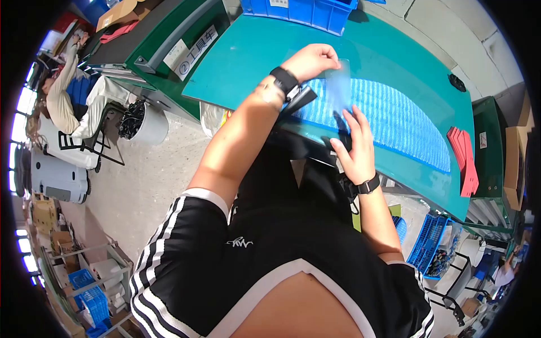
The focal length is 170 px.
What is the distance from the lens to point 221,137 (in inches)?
10.92

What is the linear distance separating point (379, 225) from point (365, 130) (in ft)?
0.65

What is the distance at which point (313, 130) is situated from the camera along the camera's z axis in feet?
1.15

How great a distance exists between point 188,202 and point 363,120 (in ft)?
1.06

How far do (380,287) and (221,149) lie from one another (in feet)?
1.06

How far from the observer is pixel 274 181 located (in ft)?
1.88

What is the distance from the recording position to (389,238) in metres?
0.30

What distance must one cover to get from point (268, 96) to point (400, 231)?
103.2 cm

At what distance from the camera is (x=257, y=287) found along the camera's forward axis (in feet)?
0.54

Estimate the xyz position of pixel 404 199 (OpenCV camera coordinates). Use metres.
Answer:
(0.978, 0.221, 1.026)

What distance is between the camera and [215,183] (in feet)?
0.89

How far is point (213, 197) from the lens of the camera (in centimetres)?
23.3

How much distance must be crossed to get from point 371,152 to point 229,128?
26.4 centimetres

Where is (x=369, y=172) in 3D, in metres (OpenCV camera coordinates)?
(0.184, 0.004, 0.302)

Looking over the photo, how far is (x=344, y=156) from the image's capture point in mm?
298

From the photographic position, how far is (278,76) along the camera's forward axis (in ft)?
0.84

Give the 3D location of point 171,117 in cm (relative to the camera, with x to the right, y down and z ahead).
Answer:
(-82.6, -42.6, 115.7)
